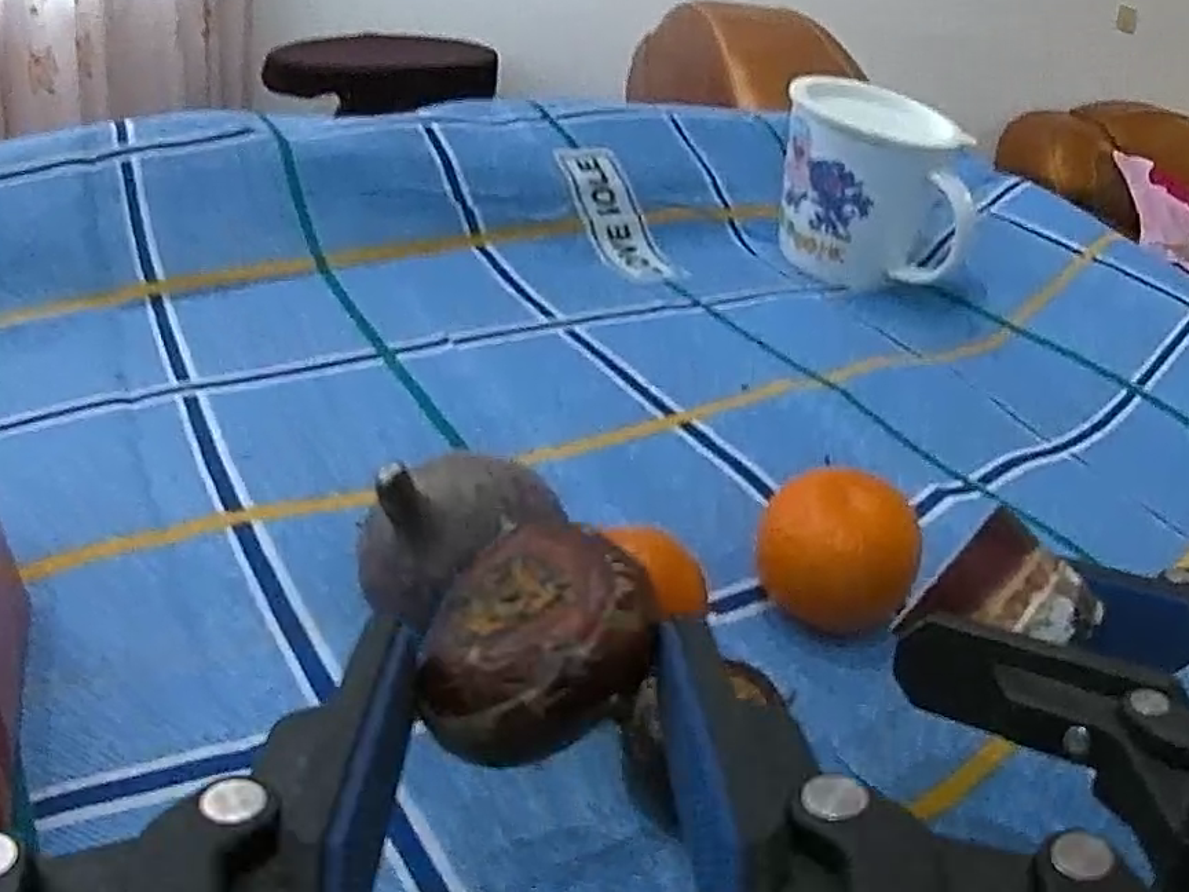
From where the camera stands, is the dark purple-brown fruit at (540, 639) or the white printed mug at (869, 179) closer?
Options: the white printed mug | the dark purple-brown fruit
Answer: the dark purple-brown fruit
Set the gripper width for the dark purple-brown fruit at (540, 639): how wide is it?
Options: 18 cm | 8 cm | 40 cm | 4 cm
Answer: 4 cm
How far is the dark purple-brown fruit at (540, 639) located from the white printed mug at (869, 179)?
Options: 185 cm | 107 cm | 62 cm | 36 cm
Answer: 36 cm
